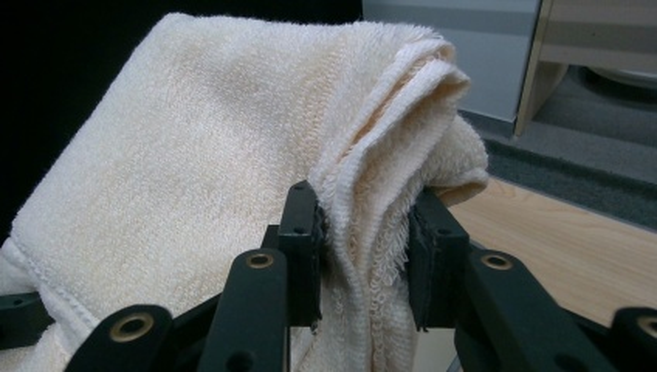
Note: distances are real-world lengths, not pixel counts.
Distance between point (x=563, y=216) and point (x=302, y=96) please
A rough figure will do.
Roughly 39 centimeters.
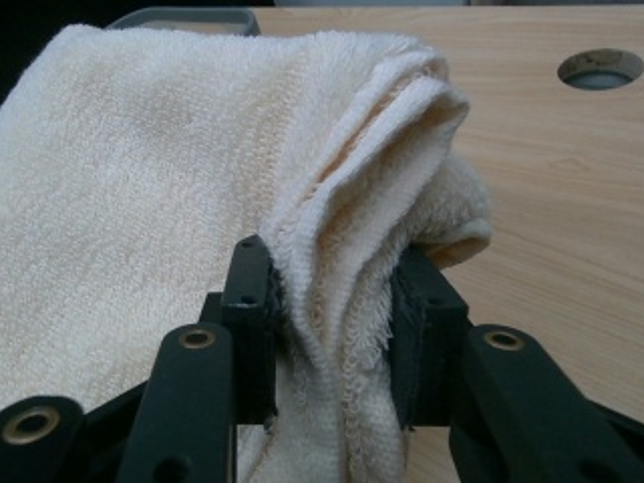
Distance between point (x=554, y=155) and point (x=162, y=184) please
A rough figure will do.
Roughly 26 centimeters.
